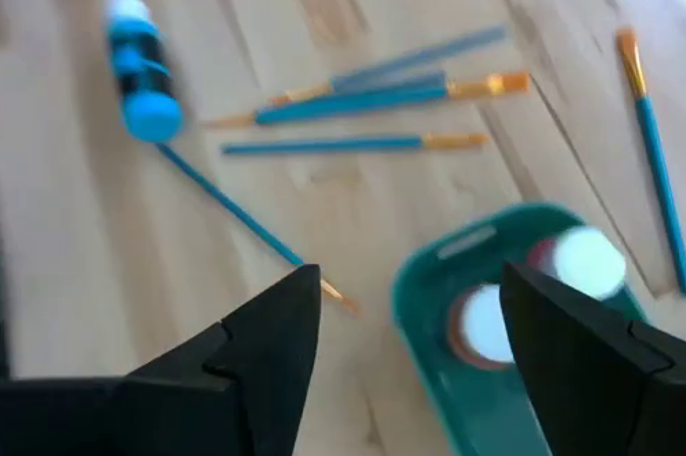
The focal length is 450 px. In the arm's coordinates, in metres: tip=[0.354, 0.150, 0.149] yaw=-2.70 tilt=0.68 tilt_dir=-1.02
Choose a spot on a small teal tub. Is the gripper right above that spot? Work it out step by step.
Small teal tub: at (437, 286)
Where the gripper would land: (422, 326)
Offset right in the picture ≈ 0.009 m
Offset up in the picture ≈ 0.022 m
Picture right, in the arm's axes = (cos(yaw), sin(yaw)) = (cos(-2.70), sin(-2.70)) = (-0.904, -0.427)
Picture up, in the arm's axes = (-sin(yaw), cos(yaw)) = (0.427, -0.904)
Move = offset right × picture right + offset up × picture up = 0.009 × (-0.904, -0.427) + 0.022 × (0.427, -0.904) = (0.001, -0.024) m
Target = tip + move = (0.354, 0.150) + (0.001, -0.024) = (0.355, 0.126) m
Distance to move = √(0.001² + (-0.024)²) = 0.024 m
Lined up (within 0.02 m)? 0.024 ≥ 0.02, so no
